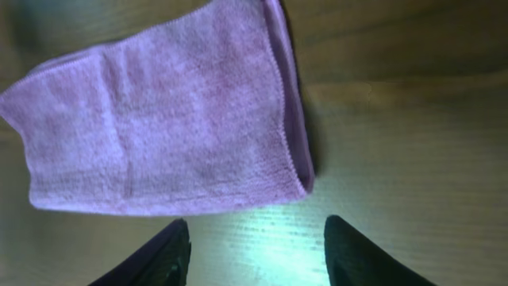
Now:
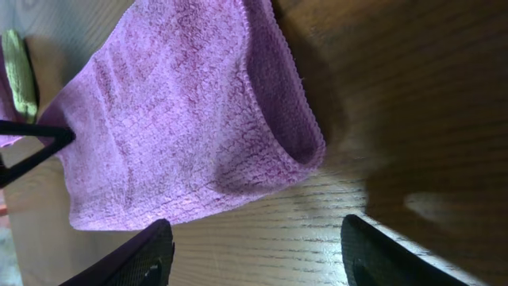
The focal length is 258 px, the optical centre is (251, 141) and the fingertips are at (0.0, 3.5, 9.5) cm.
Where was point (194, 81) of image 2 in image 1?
[221, 110]
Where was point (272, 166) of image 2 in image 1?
[291, 191]
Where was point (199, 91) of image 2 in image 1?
[223, 119]
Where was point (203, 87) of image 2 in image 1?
[227, 117]
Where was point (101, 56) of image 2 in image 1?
[112, 53]
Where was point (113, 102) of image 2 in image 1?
[120, 99]
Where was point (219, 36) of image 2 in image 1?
[252, 87]
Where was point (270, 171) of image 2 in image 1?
[288, 194]
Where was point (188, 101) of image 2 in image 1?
[212, 123]
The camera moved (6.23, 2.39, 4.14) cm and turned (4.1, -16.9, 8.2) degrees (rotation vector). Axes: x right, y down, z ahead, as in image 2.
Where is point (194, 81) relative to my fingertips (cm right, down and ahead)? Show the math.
Match in image 1: (221, 110)
Lens distortion: small
With the camera's turn undone = (221, 110) rotated by (-4.1, 16.9, -8.2) degrees = (295, 128)
Parallax in x = 295 - 194 = 101 px
Pixels from centre = 295 - 251 = 44 px
Depth = (focal length * move right - pixels from centre * move ahead) / parallax = (258 * 6.23 - 44 * 4.14) / 101 = (1607.34 - 182.16) / 101 = 1425.18 / 101 = 14.1 cm
Right of the camera = (x - centre x) * depth / focal length = (194 - 251) * 14.1 / 258 = -3.1 cm
Down from the camera = (y - centre y) * depth / focal length = (81 - 141) * 14.1 / 258 = -3.3 cm
From the fingertips = (right, down, depth) - fingertips = (-3.1, -3.3, 14.1) - (0.0, 3.5, 9.5) = (-3.1, -6.8, 4.6) cm
Between the fingers? no
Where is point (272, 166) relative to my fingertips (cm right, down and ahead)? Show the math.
Match in image 1: (291, 191)
Lens distortion: small
With the camera's turn undone = (291, 191) rotated by (-4.1, 16.9, -8.2) degrees = (386, 204)
Parallax in x = 386 - 272 = 114 px
Pixels from centre = 386 - 251 = 135 px
Depth = (focal length * move right - pixels from centre * move ahead) / parallax = (258 * 6.23 - 135 * 4.14) / 114 = (1607.34 - 558.9) / 114 = 1048.44 / 114 = 9.2 cm
Right of the camera = (x - centre x) * depth / focal length = (272 - 251) * 9.2 / 258 = 0.7 cm
Down from the camera = (y - centre y) * depth / focal length = (166 - 141) * 9.2 / 258 = 0.9 cm
From the fingertips = (right, down, depth) - fingertips = (0.7, 0.9, 9.2) - (0.0, 3.5, 9.5) = (0.7, -2.6, -0.3) cm
Between the fingers? no
